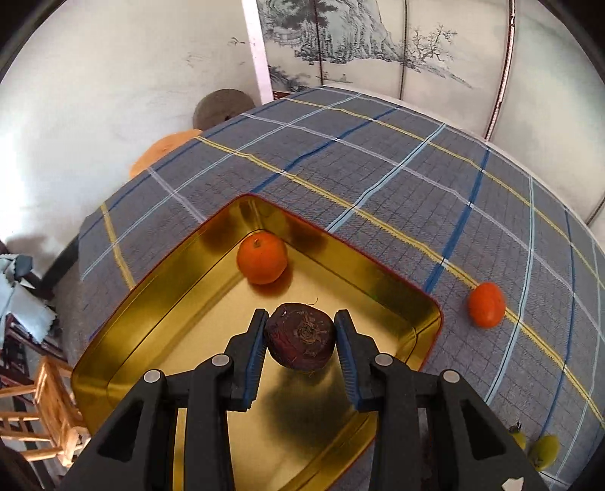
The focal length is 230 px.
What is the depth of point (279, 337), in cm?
9.9
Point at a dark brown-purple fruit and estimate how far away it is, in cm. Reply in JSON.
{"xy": [301, 336], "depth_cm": 10.0}
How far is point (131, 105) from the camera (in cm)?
87.8
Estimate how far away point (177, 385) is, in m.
0.063
